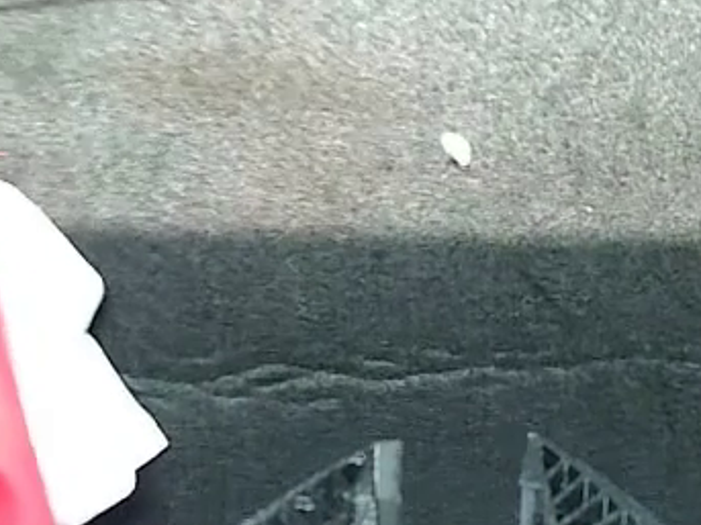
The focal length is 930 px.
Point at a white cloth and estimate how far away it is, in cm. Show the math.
Location: (45, 360)
Edge pixels: (28, 199), (117, 503)
Size in pixels = sqrt((117 - 28)^2 + (503 - 199)^2) = 317 px
Real size: about 8.7 cm
Distance from the camera = focal length * real size / size in pixels = 930 * 8.7 / 317 = 25.5 cm
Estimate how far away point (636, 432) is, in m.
0.269
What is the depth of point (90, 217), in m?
0.261
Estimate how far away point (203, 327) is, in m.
0.267
